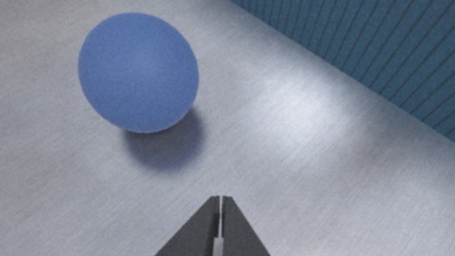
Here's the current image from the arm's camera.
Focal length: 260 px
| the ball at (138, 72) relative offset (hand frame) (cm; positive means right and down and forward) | [-4.3, -5.8, +3.0] |
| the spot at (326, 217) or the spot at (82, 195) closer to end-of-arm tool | spot at (326, 217) |
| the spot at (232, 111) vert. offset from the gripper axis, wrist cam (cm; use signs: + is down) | -3.1 |
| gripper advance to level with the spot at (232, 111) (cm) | 9.1 |
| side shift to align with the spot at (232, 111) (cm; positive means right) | +0.5 |
